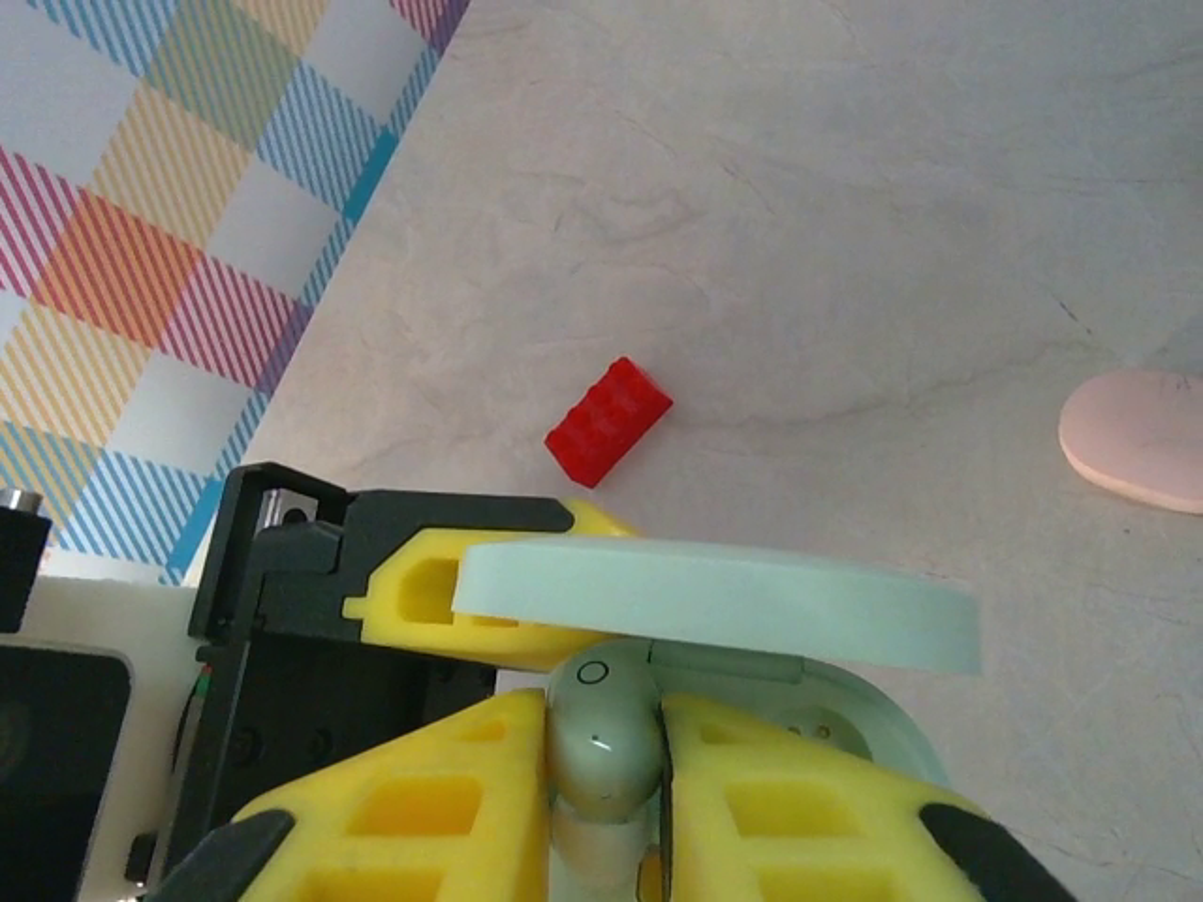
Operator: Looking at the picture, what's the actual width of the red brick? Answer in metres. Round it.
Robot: 0.03
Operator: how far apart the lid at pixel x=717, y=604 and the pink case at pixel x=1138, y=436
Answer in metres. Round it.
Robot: 0.24
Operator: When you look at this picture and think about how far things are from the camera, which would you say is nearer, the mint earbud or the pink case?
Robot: mint earbud
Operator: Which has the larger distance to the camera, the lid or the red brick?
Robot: red brick
